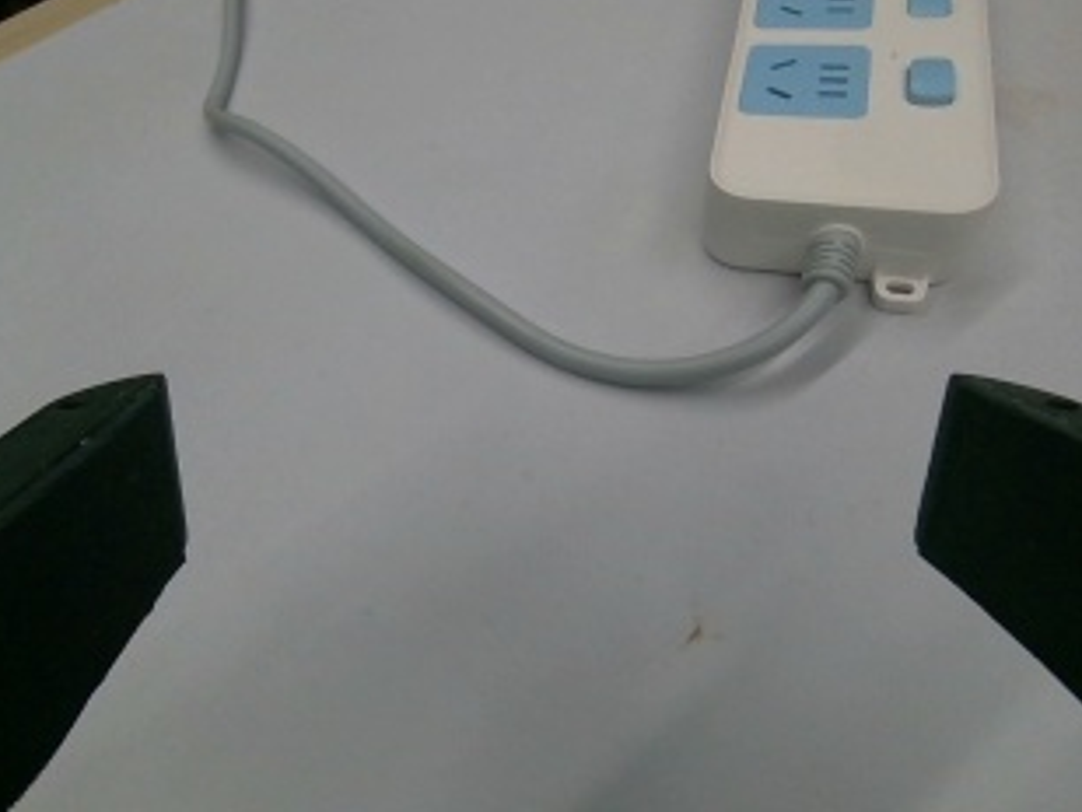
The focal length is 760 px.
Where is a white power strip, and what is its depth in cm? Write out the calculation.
Location: (856, 141)
Endpoints: (716, 141), (996, 141)
Apparent span = 996 - 716 = 280 px
Real span ≈ 7.1 cm
Depth = focal length * real span / apparent span = 760 * 7.1 / 280 = 19.3 cm
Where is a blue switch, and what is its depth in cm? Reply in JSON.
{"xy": [929, 5], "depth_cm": 22.9}
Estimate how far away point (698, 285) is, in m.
0.22
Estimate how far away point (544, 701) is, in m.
0.17
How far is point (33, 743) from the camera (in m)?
0.07
